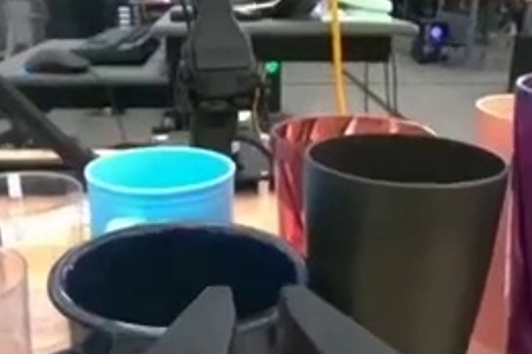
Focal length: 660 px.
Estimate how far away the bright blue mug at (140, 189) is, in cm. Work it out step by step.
Actual span: about 7.9 cm
Endpoints: (88, 195), (231, 181)
Span in the image = sqrt((231 - 88)^2 + (195 - 181)^2) = 144 px
Distance from the camera = focal length * actual span / span in the image = 660 * 7.9 / 144 = 36.2 cm
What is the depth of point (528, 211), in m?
0.243
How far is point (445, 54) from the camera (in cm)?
521.8
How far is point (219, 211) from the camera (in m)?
0.371
